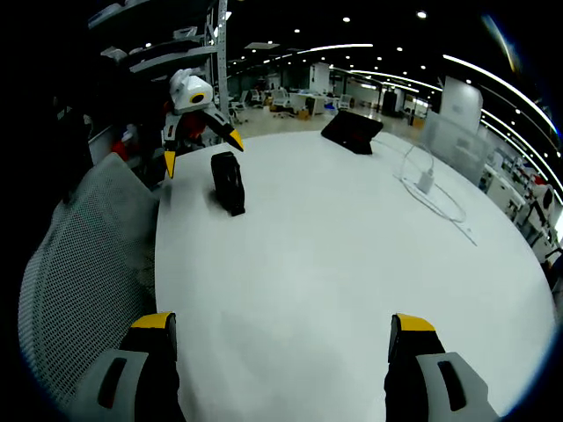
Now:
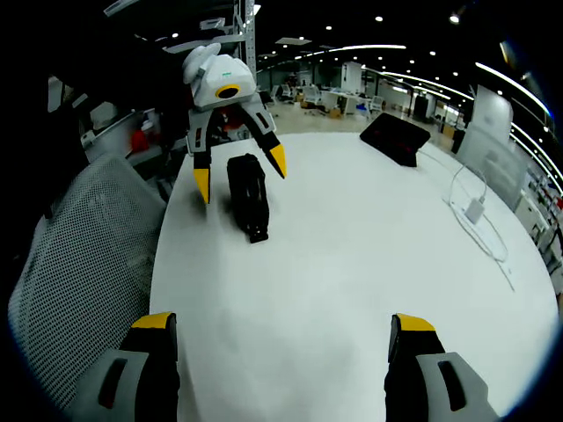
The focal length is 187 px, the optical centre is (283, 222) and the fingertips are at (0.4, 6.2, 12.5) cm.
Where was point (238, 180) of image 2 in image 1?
[221, 171]
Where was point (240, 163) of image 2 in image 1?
[221, 157]
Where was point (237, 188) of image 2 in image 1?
[221, 177]
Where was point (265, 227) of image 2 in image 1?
[242, 203]
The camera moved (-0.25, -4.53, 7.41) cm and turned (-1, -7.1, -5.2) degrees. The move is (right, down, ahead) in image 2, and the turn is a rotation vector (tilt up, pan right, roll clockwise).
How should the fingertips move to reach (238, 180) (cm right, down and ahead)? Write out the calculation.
In image 1: (221, 171)
Lens distortion: too large to triangulate
Estimated depth ≈ 23.8 cm
Right of the camera ≈ -6.0 cm
Down from the camera ≈ -5.6 cm
From the fingertips = (right, down, depth) - fingertips = (-6.0, -5.6, 23.8) - (0.4, 6.2, 12.5) = (-6.4, -11.8, 11.3) cm
Would the fingertips close on that exact spot? no
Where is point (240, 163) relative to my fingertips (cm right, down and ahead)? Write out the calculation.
In image 1: (221, 157)
Lens distortion: too large to triangulate
Estimated depth ≈ 24.2 cm
Right of the camera ≈ -6.0 cm
Down from the camera ≈ -8.2 cm
From the fingertips = (right, down, depth) - fingertips = (-6.0, -8.2, 24.2) - (0.4, 6.2, 12.5) = (-6.4, -14.4, 11.7) cm
Would the fingertips close on that exact spot? no
